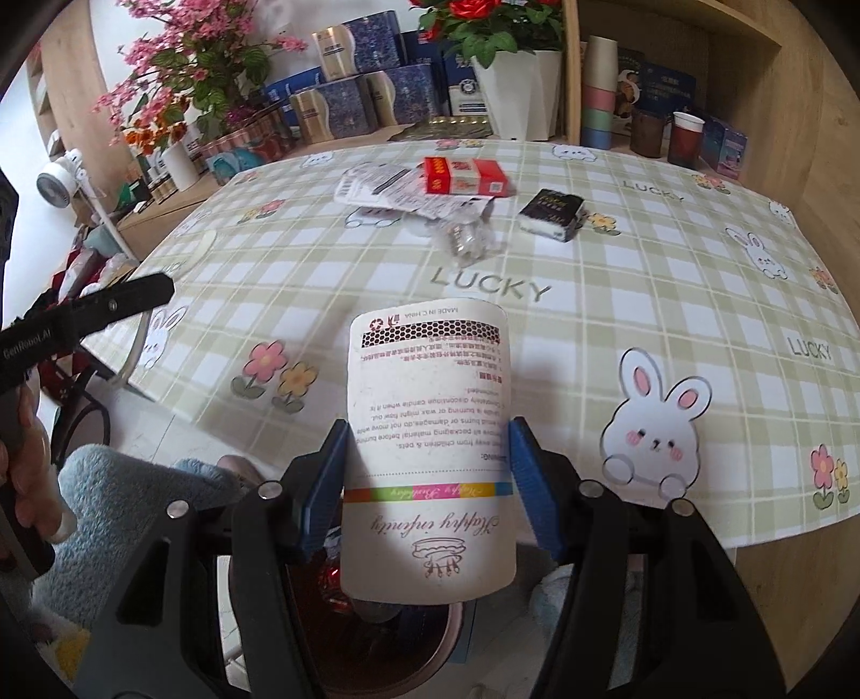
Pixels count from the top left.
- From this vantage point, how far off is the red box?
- 31.4 centimeters.
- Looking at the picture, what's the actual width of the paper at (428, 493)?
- 5.3 centimeters.
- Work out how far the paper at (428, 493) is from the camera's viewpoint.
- 9.2 centimeters.
